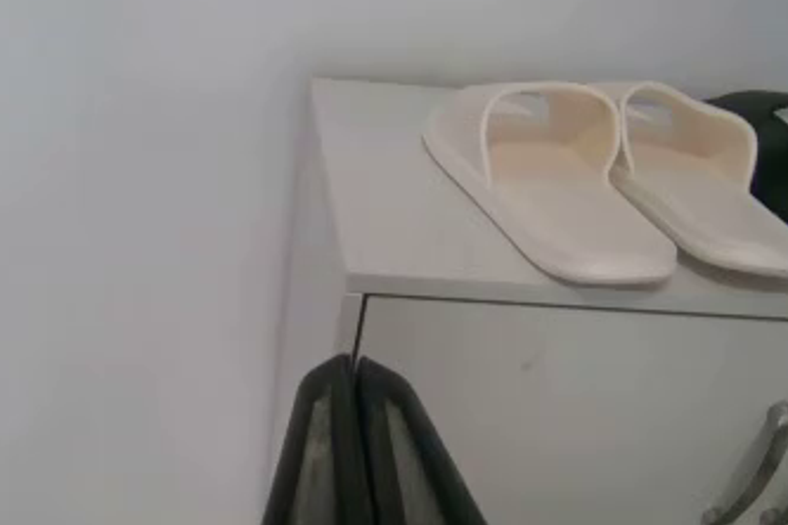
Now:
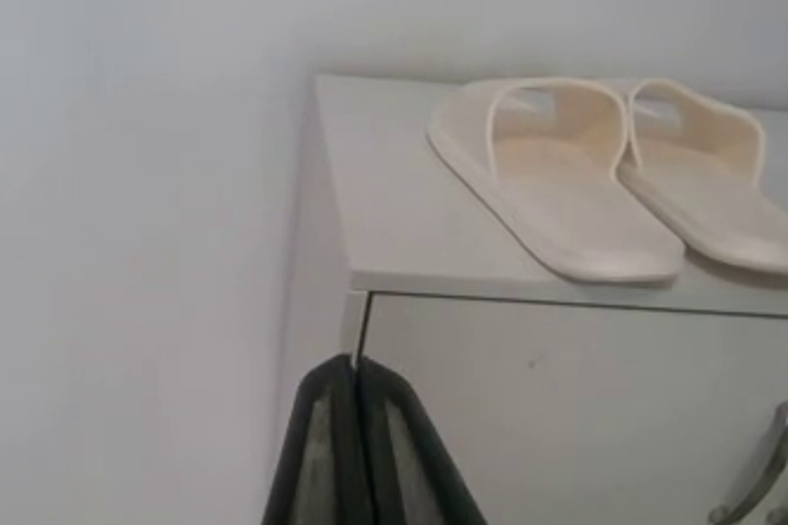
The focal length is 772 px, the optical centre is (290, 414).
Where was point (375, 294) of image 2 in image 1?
[370, 296]
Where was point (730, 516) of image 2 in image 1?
[723, 517]
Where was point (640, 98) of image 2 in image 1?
[632, 102]
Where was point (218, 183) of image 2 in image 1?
[215, 186]
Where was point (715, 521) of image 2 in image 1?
[708, 522]
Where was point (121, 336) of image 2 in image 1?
[118, 339]
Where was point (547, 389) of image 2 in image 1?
[541, 390]
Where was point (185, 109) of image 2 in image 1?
[182, 113]
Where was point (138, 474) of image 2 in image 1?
[135, 476]
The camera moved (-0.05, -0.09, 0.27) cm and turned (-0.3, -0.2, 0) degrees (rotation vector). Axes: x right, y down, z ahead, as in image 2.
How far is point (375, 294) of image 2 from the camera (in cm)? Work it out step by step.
In image 1: (370, 296)
Lens distortion: small
Corrected for the turn = (370, 296) rotated by (0.3, 0.2, 0) degrees = (373, 292)
Disparity in x = 373 - 375 = -2 px, too small to triangulate
Depth ≈ 35.8 cm
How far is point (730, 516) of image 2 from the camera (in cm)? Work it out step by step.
In image 1: (723, 517)
Lens distortion: small
Corrected for the turn = (723, 517) rotated by (0.3, 0.2, 0) degrees = (726, 513)
Disparity in x = 726 - 730 = -4 px, too small to triangulate
Depth ≈ 47.0 cm
